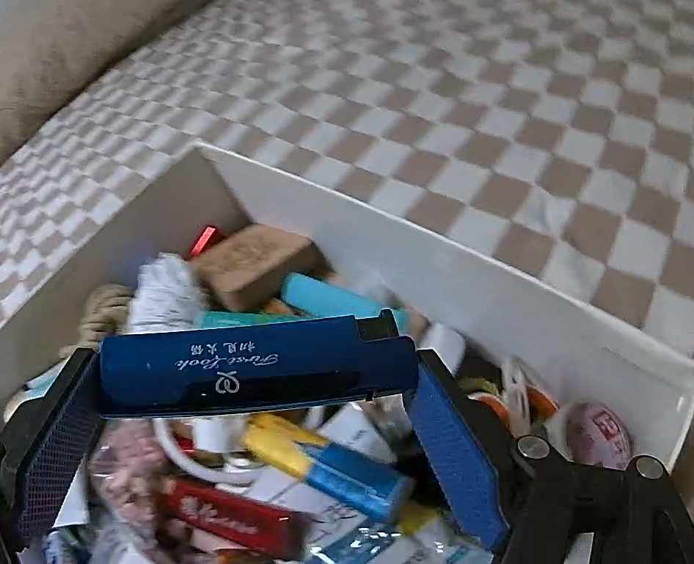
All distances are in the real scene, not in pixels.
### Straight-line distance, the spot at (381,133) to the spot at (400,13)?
approx. 257 mm

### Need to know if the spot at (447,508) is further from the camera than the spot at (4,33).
no

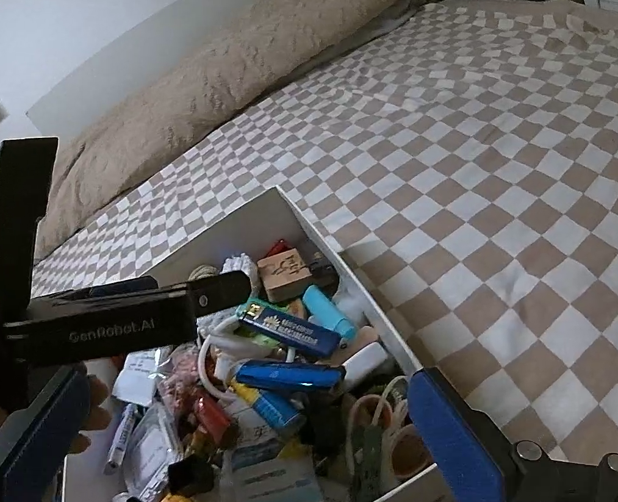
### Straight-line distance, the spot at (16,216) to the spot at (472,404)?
approx. 289 mm

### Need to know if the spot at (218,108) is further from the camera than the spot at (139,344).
yes

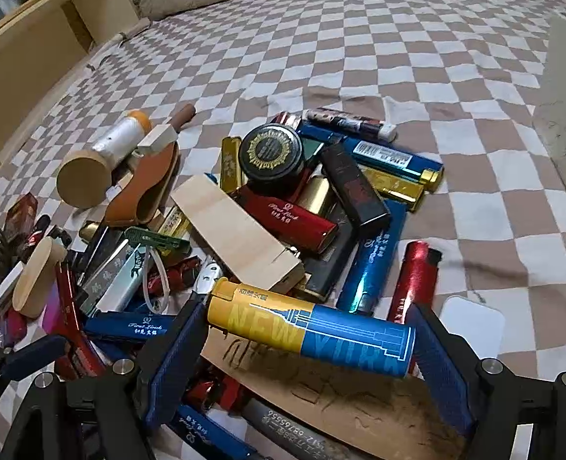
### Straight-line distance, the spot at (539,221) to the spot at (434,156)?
approx. 91 mm

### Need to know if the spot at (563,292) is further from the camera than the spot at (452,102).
no

